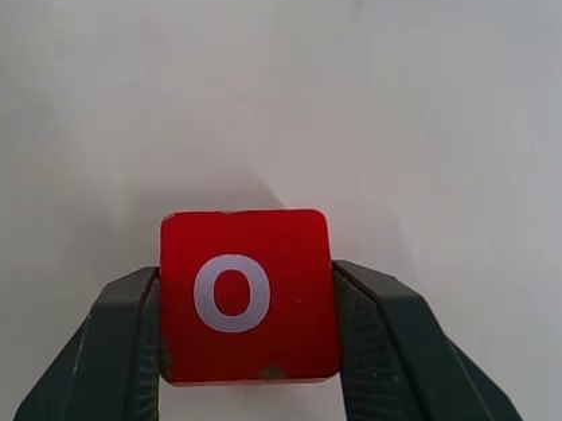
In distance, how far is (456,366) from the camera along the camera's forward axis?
6.7 centimetres

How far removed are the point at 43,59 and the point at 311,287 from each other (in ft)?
0.300

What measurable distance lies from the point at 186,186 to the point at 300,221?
38 millimetres

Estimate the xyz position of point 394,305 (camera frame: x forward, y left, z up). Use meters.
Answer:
(0.077, -0.016, -0.014)

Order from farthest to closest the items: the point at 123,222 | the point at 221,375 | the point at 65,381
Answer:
the point at 123,222
the point at 221,375
the point at 65,381

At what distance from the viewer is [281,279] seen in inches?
3.76

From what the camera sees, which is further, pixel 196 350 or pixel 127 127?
pixel 127 127

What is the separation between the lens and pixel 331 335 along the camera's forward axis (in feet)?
0.307

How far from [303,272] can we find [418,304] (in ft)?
0.081

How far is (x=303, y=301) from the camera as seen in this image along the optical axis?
9.5 cm

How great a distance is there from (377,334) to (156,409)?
0.036m

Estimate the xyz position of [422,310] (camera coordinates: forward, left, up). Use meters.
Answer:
(0.076, -0.020, -0.014)

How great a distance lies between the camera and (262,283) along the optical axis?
0.095m

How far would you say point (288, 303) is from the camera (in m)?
0.094

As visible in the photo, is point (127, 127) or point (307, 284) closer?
point (307, 284)

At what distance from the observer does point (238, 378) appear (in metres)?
0.089

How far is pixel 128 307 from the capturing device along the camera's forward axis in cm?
7.4

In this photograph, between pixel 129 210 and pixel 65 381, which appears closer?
pixel 65 381

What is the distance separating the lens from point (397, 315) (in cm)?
7.5

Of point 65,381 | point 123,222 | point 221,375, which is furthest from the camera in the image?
point 123,222

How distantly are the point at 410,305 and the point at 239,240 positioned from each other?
3.4 cm

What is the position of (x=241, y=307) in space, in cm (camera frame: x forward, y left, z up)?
(9.3, 0.7, -1.7)

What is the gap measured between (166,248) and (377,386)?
0.045 metres
